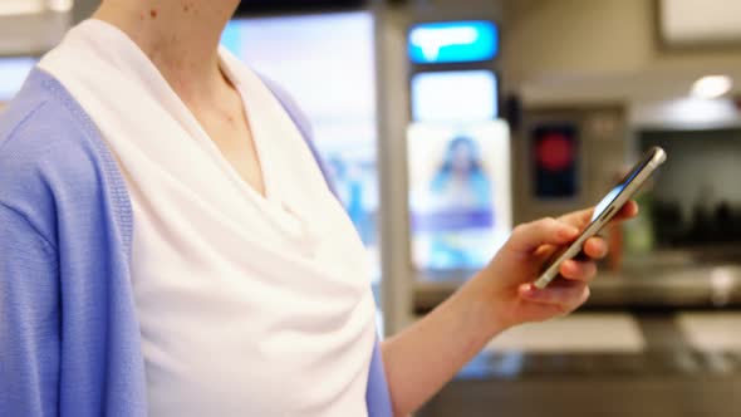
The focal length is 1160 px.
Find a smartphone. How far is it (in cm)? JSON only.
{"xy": [605, 211], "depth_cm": 87.8}
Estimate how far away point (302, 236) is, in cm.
82.3
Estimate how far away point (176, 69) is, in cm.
81.8
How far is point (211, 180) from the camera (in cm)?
78.3
